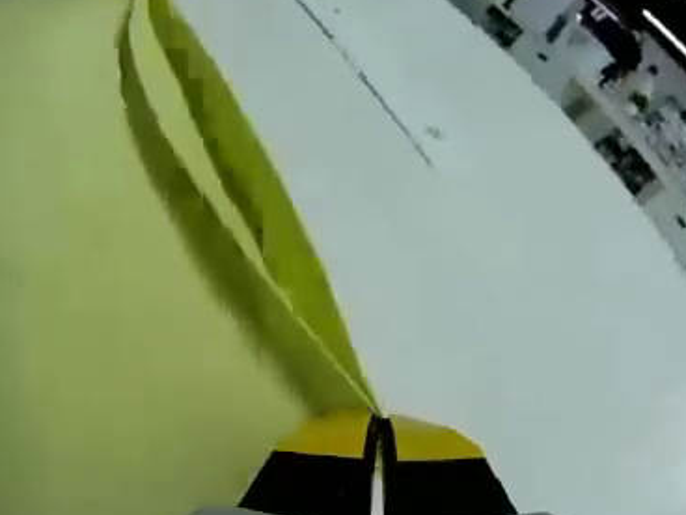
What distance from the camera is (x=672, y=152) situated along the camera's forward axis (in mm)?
3964

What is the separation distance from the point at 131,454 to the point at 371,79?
32.3 cm

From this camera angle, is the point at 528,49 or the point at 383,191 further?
the point at 528,49

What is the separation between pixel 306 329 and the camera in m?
0.13

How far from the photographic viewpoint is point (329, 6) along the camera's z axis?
0.39 metres

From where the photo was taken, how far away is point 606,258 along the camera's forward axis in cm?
36.0

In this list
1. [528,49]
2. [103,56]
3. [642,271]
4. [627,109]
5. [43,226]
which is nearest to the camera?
[43,226]

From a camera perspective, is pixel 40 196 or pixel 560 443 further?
pixel 560 443

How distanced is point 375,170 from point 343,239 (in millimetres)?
68

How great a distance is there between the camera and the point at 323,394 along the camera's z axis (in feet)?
0.42

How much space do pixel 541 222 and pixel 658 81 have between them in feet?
19.68

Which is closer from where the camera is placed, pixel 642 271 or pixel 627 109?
pixel 642 271

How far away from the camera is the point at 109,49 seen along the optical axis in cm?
18.1

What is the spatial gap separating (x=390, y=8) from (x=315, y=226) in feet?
1.57

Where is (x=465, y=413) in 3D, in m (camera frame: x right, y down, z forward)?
(0.056, 0.074, 0.169)

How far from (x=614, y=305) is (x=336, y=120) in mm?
300

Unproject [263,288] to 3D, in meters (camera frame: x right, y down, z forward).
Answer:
(-0.028, 0.011, 0.139)

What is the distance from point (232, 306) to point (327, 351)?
0.04 metres

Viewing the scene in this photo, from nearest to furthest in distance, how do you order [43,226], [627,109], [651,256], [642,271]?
1. [43,226]
2. [642,271]
3. [651,256]
4. [627,109]

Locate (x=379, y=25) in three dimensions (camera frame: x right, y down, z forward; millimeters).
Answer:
(41, -287, 427)

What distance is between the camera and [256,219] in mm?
160

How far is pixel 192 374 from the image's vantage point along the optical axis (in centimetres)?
12.0

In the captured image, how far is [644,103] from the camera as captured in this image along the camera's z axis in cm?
386.0
